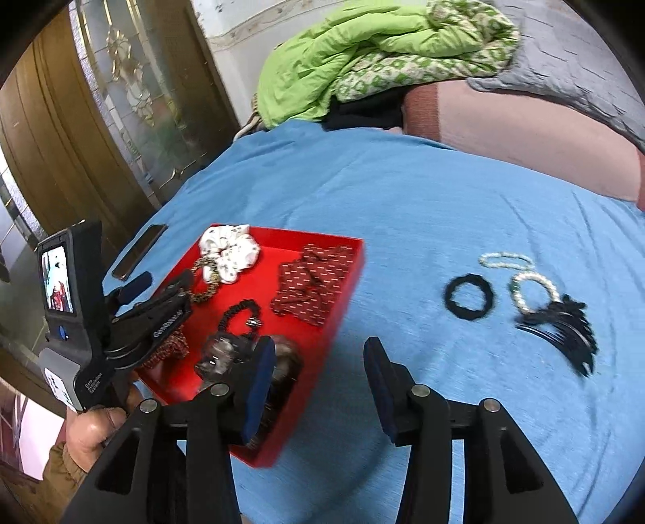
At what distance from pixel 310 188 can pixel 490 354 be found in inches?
14.65

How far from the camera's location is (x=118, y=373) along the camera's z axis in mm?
115

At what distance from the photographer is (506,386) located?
0.151 m

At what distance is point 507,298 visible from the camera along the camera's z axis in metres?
0.205

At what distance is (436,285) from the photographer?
0.240 m

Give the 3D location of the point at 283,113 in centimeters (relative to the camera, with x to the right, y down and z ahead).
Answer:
(-10.4, -49.7, 62.4)

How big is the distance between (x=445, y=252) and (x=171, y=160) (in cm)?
107.7

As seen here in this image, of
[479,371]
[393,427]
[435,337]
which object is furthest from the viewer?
[435,337]

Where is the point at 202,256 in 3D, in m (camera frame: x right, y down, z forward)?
(-0.157, -0.030, 0.311)

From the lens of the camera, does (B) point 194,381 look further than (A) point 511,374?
Yes

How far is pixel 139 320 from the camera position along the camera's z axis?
142 millimetres

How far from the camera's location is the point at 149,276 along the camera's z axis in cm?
23.9

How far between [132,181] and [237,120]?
23.39 inches

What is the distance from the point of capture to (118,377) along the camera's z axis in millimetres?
115

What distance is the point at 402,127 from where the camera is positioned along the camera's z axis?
0.567 m

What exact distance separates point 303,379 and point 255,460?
0.238 ft

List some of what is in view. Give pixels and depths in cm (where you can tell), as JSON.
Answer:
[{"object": "dark sheer scrunchie", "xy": [225, 354], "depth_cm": 18.4}, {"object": "tray", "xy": [308, 356]}, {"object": "black hair tie", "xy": [469, 296]}]

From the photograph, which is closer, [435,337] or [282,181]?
[435,337]
